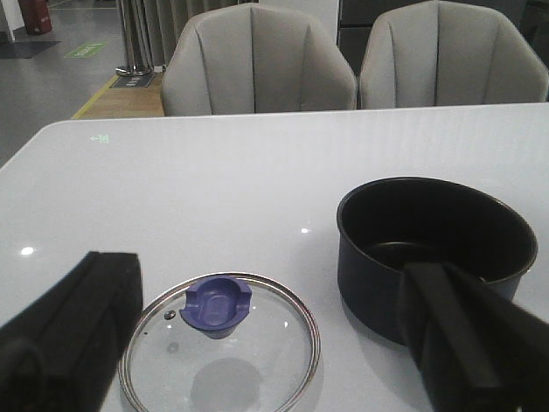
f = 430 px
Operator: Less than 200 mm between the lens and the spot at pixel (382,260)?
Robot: Nope.
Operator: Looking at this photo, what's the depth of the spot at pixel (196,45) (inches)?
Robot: 42.0 in.
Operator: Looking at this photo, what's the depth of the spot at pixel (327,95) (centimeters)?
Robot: 109.3 cm.
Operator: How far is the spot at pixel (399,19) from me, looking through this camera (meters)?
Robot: 1.126 m.
